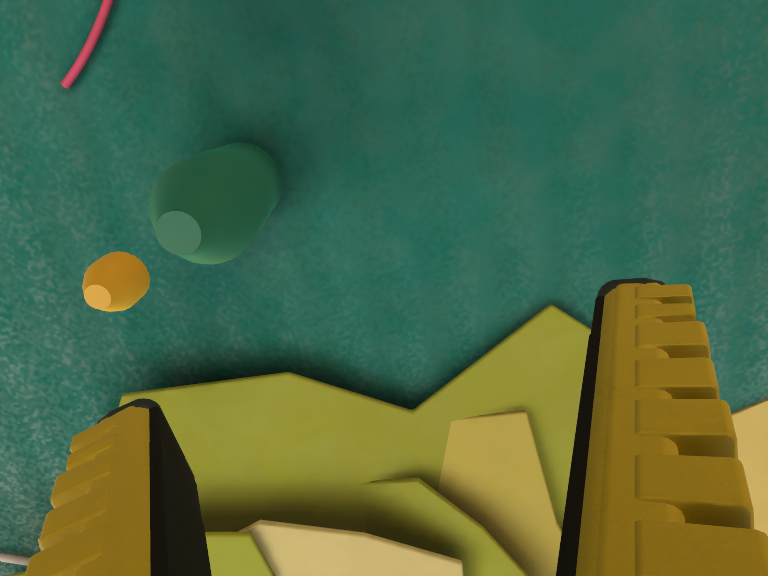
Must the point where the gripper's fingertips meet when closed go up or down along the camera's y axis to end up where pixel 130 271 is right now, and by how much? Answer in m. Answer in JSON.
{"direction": "up", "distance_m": 0.032}

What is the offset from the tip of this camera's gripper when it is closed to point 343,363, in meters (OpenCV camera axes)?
(-0.035, 0.041, 0.349)

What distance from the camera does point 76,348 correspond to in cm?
48.0

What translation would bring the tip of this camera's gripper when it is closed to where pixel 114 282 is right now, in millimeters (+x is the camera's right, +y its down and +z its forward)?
(-102, -28, 71)

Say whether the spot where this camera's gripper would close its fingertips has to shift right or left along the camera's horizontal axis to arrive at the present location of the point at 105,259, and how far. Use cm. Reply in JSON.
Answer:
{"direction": "left", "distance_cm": 10.8}

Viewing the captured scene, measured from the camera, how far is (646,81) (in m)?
0.403

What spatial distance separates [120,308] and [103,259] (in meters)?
0.020

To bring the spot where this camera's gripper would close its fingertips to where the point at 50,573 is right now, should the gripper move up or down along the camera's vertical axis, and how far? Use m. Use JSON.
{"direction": "down", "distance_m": 0.018}

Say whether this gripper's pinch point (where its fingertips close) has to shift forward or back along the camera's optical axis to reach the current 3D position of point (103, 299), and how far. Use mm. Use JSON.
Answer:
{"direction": "forward", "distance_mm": 70}

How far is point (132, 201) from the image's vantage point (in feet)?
1.422

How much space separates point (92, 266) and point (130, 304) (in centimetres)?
2.0

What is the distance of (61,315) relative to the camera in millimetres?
469

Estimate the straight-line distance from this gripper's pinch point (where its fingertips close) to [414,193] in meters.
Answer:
0.312

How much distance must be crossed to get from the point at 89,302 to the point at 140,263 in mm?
25

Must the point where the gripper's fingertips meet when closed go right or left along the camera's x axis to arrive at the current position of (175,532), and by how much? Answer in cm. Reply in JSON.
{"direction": "left", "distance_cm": 3.7}

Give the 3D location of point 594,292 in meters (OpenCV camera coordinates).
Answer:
(0.177, 0.004, 0.463)

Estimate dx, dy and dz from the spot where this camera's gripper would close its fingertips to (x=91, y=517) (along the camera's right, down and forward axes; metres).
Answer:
(-0.051, 0.014, -0.042)

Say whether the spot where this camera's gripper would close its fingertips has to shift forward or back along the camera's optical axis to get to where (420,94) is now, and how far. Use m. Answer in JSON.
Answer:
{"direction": "forward", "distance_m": 0.268}

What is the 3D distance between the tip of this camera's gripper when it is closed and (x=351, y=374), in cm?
35.7

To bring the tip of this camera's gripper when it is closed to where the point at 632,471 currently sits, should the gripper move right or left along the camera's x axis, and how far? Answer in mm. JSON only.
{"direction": "right", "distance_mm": 33}
